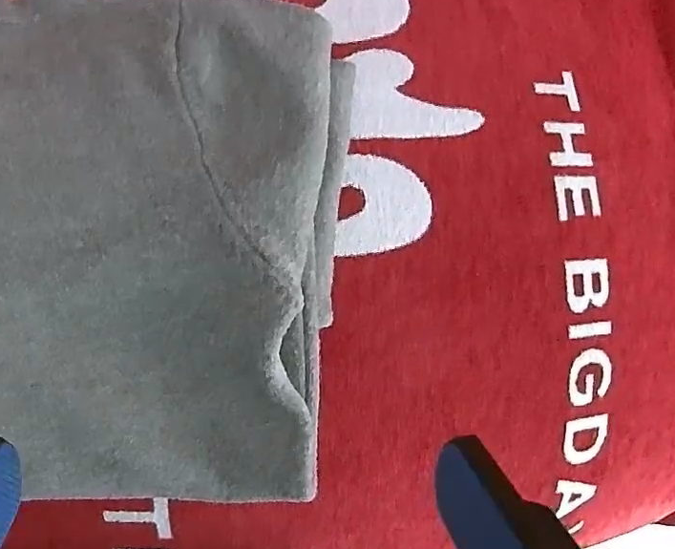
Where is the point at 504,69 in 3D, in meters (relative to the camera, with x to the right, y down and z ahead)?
(0.119, -0.139, 0.376)

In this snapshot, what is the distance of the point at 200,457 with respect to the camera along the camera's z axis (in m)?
0.273

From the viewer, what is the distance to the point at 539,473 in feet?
1.150

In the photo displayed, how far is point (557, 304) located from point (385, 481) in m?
0.152

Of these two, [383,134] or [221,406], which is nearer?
[221,406]

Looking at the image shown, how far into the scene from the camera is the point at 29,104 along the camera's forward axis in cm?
27.9

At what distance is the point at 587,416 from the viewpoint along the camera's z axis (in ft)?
1.160

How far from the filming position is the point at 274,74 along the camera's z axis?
29.3 centimetres

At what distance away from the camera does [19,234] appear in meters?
0.260

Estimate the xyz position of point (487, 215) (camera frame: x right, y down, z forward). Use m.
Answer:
(0.094, -0.036, 0.354)

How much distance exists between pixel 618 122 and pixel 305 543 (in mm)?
358

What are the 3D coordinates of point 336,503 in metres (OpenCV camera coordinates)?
(0.003, 0.135, 0.330)

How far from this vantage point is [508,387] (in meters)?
0.345

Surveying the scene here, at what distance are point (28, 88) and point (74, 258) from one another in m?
0.109

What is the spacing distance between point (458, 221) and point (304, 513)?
197 mm

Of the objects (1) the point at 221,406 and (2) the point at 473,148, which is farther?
(2) the point at 473,148

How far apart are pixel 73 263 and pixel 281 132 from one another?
0.122m

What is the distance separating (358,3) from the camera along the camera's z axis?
372 millimetres

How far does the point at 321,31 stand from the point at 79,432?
253mm

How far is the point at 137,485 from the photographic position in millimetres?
270
